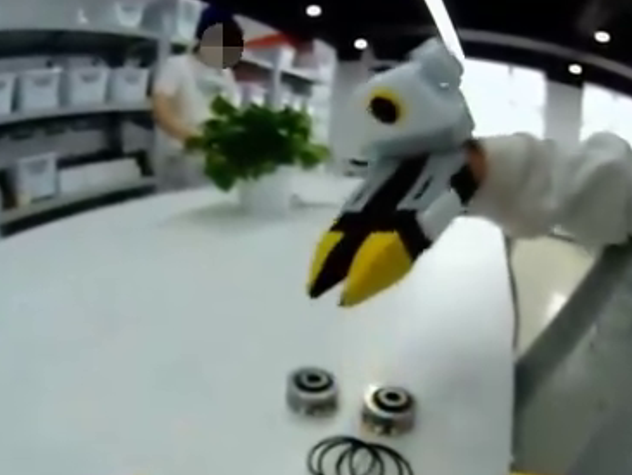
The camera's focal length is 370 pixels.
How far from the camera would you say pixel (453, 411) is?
Around 25.2 cm
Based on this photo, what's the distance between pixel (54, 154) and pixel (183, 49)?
Around 124.9 cm
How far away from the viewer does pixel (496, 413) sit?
Around 24.8 cm
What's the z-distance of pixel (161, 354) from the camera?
Around 31.2 cm
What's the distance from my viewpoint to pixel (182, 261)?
Around 56.9 cm
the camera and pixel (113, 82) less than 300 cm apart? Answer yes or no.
Yes
